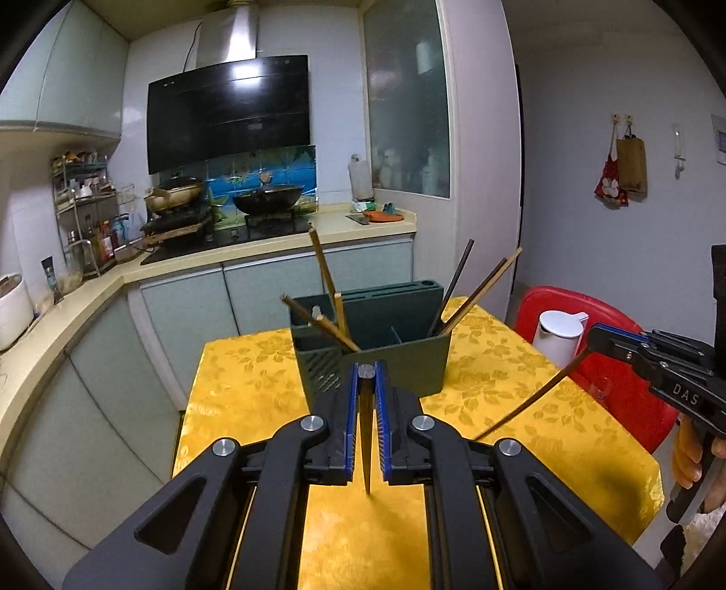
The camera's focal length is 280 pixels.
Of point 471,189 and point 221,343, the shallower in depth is point 221,343.
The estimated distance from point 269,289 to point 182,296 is 13.8 inches.
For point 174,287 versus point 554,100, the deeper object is point 554,100.
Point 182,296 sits 35.4 inches from the camera.
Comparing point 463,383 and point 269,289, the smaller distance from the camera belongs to point 463,383.
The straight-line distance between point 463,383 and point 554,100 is 89.7 inches.
